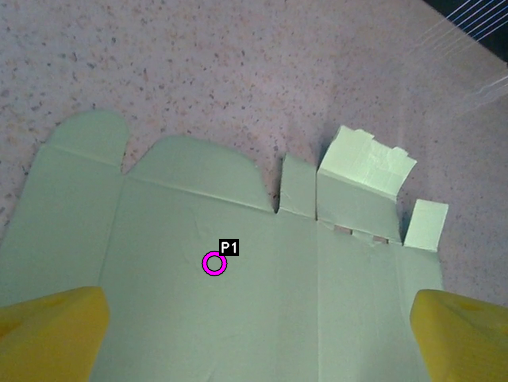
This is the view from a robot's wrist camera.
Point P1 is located 9.4 centimetres from the end effector's fingertips.
